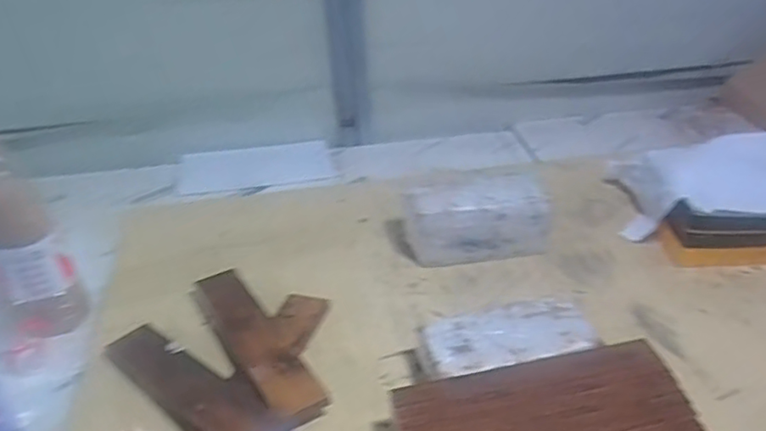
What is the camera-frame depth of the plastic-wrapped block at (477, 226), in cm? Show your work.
Edges: (403, 228), (551, 209)
Actual size parallel to the image plane: about 23.1 cm
Size in the image = sqrt((551 - 403)^2 + (228 - 209)^2) = 149 px
Focal length: about 640 px
Distance from the camera = focal length * actual size / size in the image = 640 * 23.1 / 149 = 99.2 cm
